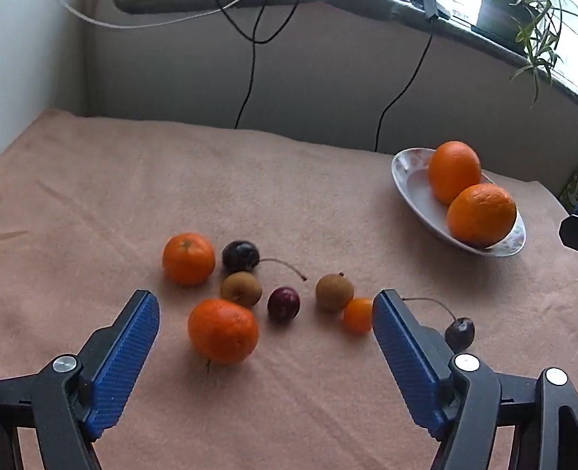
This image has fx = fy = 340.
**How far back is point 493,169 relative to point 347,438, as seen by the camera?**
roughly 0.491 m

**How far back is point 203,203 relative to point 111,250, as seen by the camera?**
roughly 0.060 m

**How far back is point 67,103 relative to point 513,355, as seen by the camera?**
roughly 0.164 m

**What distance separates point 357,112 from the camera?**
roughly 0.533 m

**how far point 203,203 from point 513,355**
roughly 0.308 m

